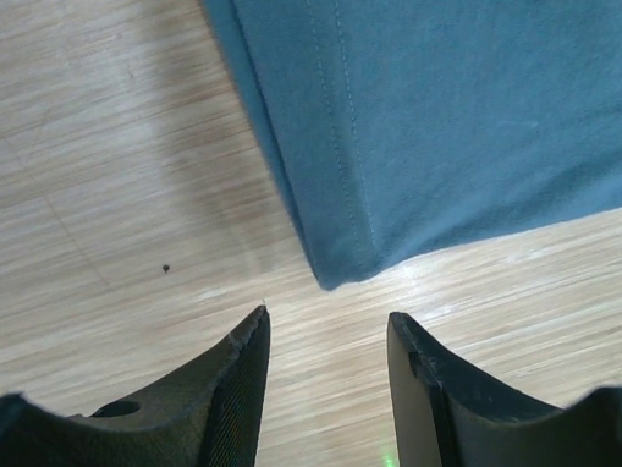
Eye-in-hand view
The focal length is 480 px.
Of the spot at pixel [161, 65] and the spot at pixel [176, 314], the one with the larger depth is the spot at pixel [176, 314].
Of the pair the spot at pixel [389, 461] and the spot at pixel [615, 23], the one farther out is the spot at pixel [389, 461].
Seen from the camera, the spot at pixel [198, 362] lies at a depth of 10.0 centimeters.
